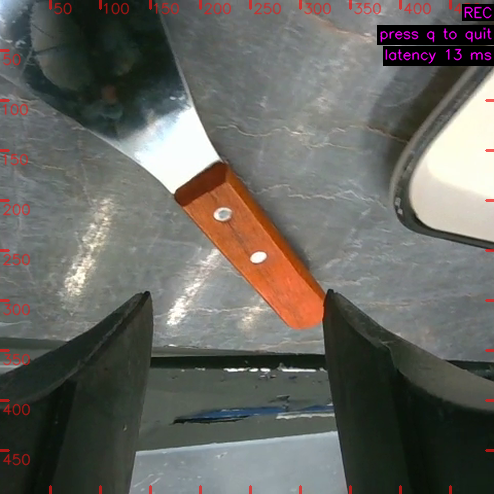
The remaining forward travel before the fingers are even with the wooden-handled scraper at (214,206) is 34mm.
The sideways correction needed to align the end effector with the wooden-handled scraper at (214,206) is 9mm to the left.
